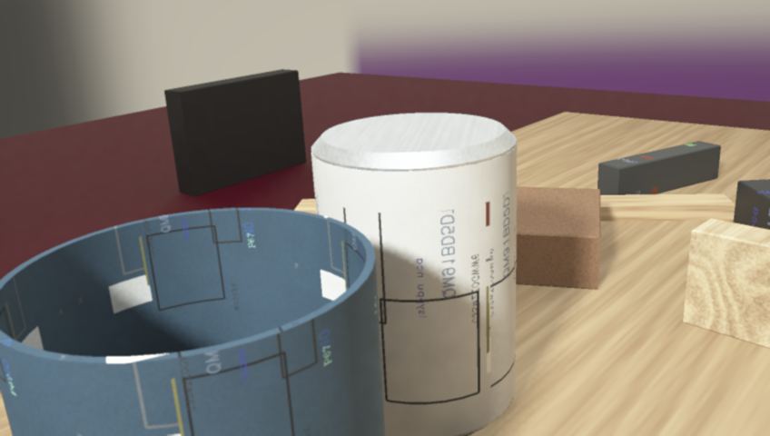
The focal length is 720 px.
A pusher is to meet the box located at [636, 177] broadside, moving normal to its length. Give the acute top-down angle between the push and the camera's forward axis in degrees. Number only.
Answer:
28
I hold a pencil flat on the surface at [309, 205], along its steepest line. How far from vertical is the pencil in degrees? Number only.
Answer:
89
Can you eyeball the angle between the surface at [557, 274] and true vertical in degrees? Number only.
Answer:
0
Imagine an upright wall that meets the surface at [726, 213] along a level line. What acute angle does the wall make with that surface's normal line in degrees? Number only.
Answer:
90
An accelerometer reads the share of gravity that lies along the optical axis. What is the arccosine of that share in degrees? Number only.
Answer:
71
